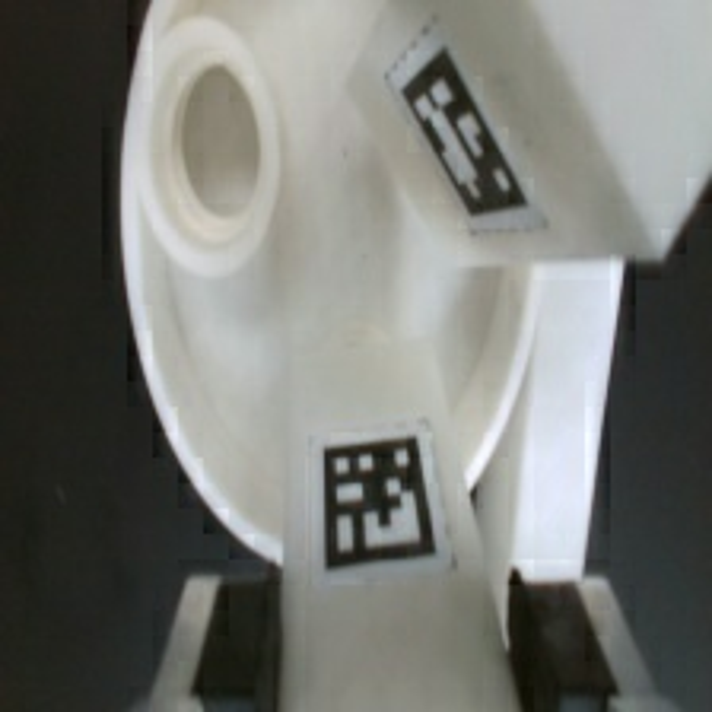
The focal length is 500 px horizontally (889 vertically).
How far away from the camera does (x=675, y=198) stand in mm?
63

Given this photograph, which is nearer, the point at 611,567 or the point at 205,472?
the point at 205,472

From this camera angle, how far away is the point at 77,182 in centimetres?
14.3

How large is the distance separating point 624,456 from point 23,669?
20.3 centimetres

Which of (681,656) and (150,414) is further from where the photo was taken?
(681,656)

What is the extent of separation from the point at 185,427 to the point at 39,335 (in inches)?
2.21

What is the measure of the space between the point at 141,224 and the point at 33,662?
4.07 inches

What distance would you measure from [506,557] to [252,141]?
0.097 meters

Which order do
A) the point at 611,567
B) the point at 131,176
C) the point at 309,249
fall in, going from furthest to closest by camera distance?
the point at 611,567 → the point at 309,249 → the point at 131,176

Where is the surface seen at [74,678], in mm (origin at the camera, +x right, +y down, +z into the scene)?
(-94, 61, 166)

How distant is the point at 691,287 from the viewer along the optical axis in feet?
0.531

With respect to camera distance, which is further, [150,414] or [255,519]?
[150,414]

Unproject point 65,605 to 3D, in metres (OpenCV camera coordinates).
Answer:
(-0.095, 0.046, 0.162)

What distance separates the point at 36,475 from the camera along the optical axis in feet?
0.507

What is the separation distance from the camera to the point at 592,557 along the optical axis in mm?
173

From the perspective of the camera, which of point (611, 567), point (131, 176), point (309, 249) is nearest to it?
point (131, 176)

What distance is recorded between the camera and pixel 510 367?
0.137 meters

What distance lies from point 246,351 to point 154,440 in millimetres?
36

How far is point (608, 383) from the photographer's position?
164 mm

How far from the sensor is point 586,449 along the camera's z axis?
0.138 m

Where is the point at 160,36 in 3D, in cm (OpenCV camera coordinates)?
(-4.6, -4.0, 11.5)

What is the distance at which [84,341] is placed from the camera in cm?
15.0

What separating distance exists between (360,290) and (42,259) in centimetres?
9.2
